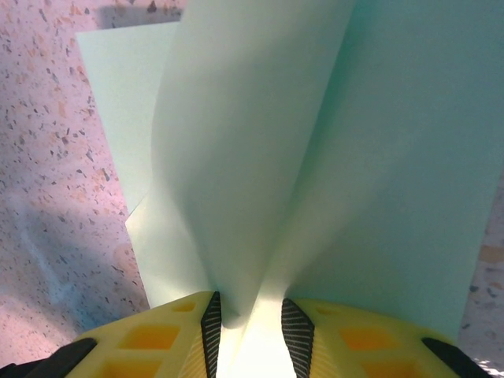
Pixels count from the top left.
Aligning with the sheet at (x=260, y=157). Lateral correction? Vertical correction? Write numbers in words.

zero inches to the right, then two inches up

